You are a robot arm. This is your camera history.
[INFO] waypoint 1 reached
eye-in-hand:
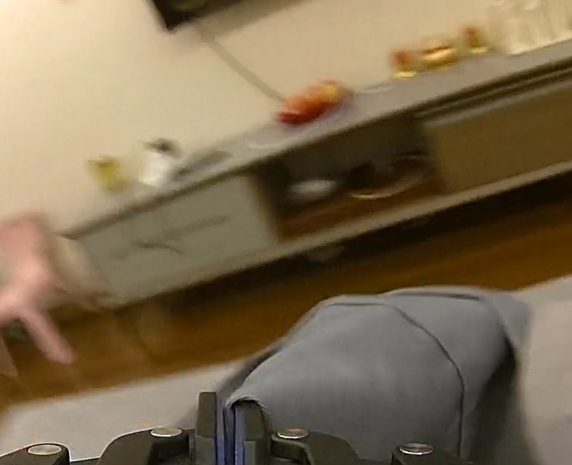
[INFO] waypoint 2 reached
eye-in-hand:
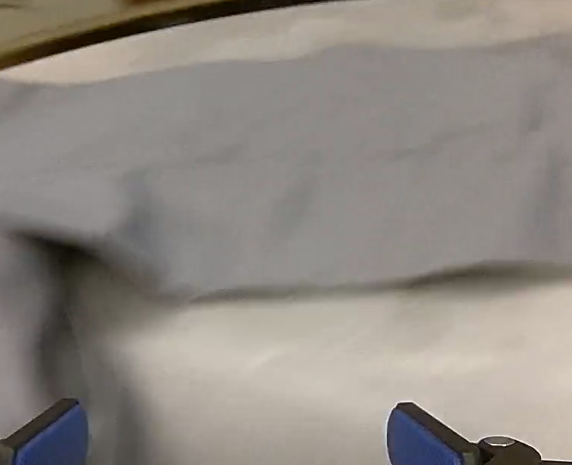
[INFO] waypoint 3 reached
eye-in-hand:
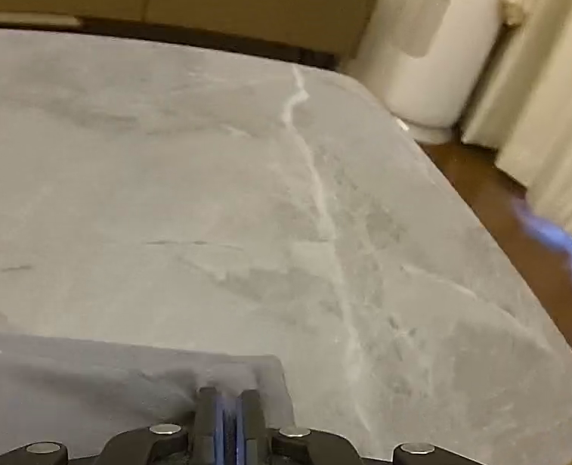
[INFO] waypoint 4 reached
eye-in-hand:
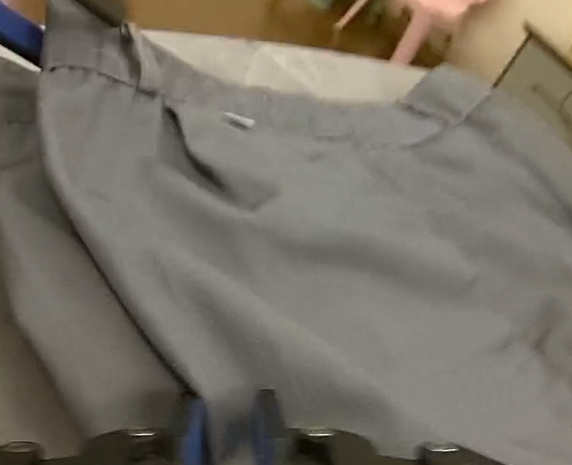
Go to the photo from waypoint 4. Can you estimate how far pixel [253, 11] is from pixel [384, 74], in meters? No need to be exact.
approx. 1.6 m

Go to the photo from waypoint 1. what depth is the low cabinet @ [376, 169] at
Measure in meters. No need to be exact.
approx. 1.7 m

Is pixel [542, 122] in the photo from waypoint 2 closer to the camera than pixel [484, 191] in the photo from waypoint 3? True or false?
true

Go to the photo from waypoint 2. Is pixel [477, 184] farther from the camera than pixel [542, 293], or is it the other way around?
pixel [477, 184]

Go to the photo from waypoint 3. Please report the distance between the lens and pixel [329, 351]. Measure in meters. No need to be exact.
approx. 0.2 m

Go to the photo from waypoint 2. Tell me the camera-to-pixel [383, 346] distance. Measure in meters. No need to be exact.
approx. 0.3 m

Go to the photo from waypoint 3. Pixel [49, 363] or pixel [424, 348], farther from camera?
pixel [424, 348]

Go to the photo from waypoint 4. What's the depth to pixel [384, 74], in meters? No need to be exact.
approx. 0.5 m

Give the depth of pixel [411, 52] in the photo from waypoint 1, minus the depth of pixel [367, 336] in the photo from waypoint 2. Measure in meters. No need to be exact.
1.4 m

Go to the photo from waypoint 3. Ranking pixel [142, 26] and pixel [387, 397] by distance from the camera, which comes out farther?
pixel [142, 26]

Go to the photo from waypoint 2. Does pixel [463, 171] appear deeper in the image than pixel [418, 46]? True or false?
false

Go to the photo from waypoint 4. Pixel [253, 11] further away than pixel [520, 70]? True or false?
true

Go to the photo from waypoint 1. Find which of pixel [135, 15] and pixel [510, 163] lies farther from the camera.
pixel [135, 15]

